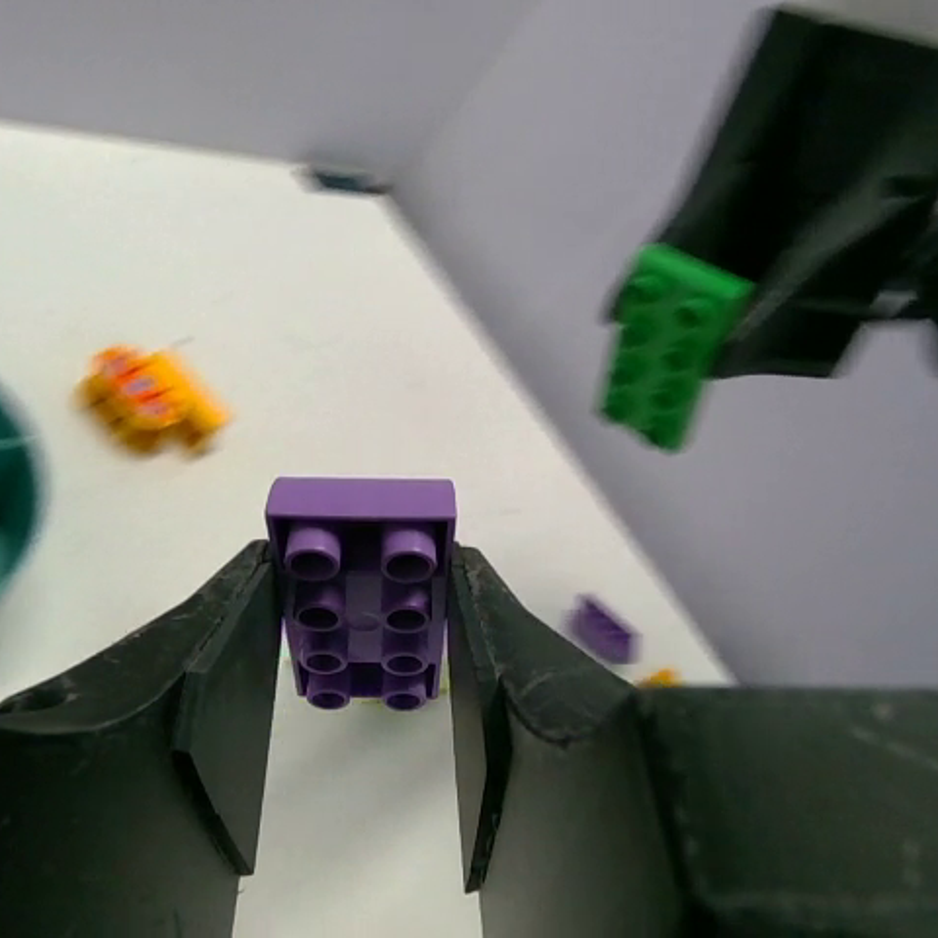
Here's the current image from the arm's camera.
If the lime green lego at 679,303 rolls and bumps the purple plastic brick at 362,546, does the purple plastic brick at 362,546 get pushed left or right as the camera sees it?
Left.
If this photo is mirrored horizontally, which side of the lime green lego at 679,303 will the purple plastic brick at 362,546 be on, right or left?
Right.
If a depth image from this camera shows near things brighter, would the lime green lego at 679,303 appear brighter than the purple plastic brick at 362,546?
No.
